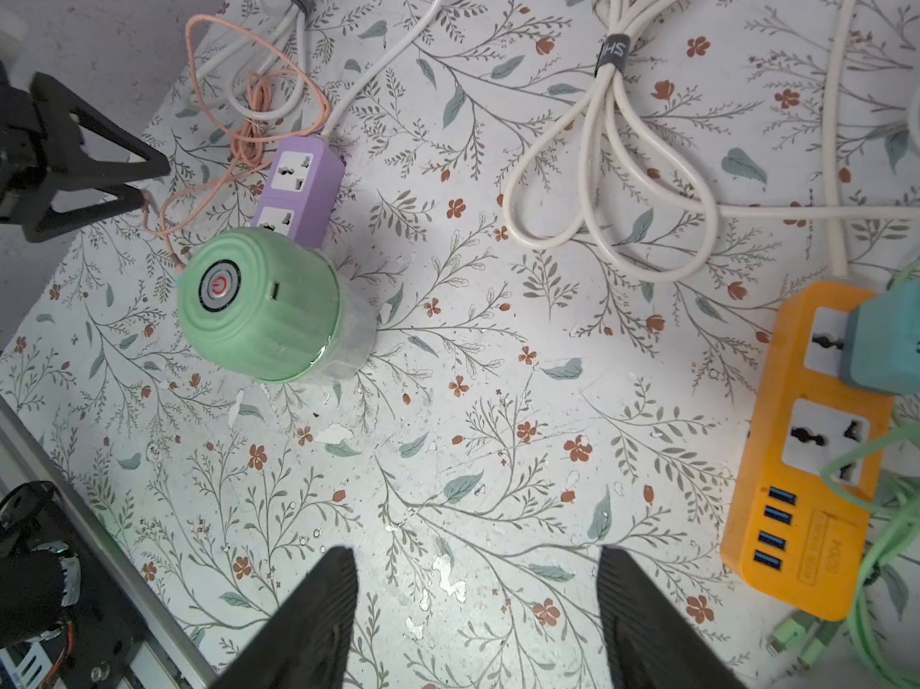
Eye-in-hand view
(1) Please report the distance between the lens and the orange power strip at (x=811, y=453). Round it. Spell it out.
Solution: Twenty-one centimetres.
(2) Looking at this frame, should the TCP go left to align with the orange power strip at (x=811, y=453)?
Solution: Nope.
